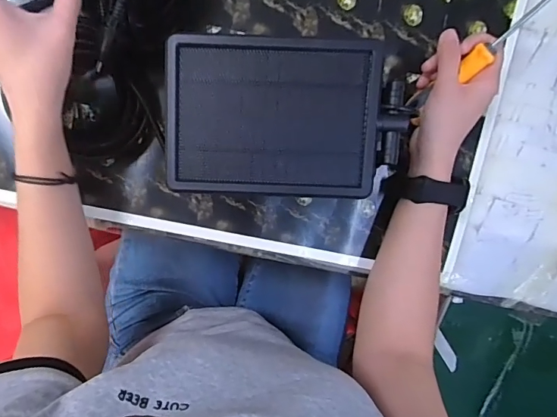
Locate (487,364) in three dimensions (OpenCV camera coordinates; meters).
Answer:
(0.257, 0.196, 0.529)

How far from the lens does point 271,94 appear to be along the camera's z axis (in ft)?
1.125

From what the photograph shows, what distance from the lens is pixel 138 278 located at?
0.588m

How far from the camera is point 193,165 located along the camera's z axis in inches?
13.28

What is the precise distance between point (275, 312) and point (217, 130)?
37.1 cm

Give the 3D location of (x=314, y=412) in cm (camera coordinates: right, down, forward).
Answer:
(2.5, 14.5, 28.7)

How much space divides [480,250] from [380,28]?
0.271m

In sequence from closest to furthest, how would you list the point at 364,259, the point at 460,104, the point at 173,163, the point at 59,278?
the point at 173,163 < the point at 59,278 < the point at 460,104 < the point at 364,259

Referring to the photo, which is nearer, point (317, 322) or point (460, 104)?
point (460, 104)

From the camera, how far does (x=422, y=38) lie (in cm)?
48.5

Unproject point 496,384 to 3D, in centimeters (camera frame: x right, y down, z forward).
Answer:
(27.2, 22.3, 53.3)

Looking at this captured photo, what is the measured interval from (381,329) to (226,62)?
0.957 feet

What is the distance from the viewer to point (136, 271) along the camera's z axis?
0.592m

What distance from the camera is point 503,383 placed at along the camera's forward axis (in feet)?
1.749

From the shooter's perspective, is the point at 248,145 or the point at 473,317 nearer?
the point at 248,145

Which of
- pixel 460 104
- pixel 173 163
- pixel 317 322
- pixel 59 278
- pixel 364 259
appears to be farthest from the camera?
pixel 317 322

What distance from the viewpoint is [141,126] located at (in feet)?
1.402

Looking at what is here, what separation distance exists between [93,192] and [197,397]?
0.269 meters

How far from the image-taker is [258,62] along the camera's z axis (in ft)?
1.117

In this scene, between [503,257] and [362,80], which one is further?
[503,257]

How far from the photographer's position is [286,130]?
344 millimetres

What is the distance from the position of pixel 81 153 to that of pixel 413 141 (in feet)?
1.147

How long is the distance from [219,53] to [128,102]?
13.6cm
